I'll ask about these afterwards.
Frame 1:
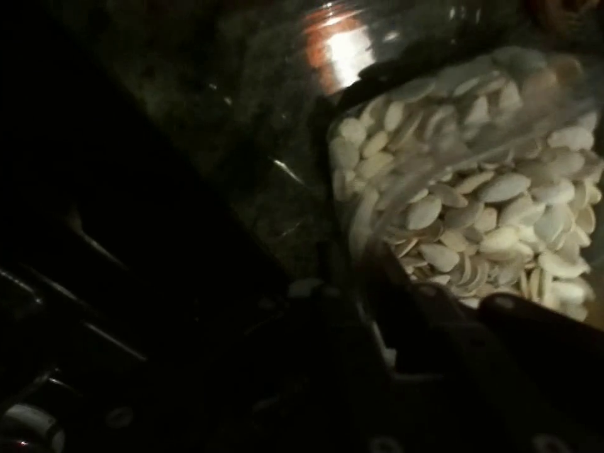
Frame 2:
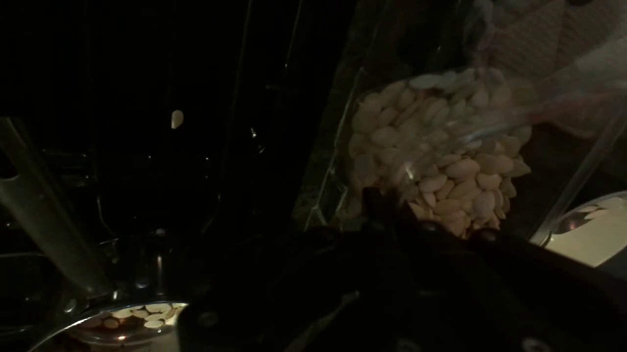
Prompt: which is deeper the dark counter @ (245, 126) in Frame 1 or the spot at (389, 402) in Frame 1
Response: The dark counter @ (245, 126) in Frame 1

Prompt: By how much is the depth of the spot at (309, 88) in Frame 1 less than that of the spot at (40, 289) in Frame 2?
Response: 18.4 cm

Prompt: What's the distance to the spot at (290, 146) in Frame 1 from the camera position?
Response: Approximately 19.8 cm

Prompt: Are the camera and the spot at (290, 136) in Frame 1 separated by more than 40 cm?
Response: No

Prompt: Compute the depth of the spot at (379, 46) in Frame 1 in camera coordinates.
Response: Approximately 18.6 cm

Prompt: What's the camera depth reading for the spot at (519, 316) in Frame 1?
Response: Approximately 11.9 cm

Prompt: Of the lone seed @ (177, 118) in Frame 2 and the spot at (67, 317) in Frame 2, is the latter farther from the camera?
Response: No

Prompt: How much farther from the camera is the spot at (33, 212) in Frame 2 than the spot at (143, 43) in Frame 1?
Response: 3.9 cm

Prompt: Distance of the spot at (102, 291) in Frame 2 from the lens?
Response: Approximately 25.9 cm

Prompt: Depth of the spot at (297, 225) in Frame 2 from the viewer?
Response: Approximately 51.2 cm

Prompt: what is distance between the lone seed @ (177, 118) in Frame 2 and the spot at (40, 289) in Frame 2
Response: Approximately 23.6 cm

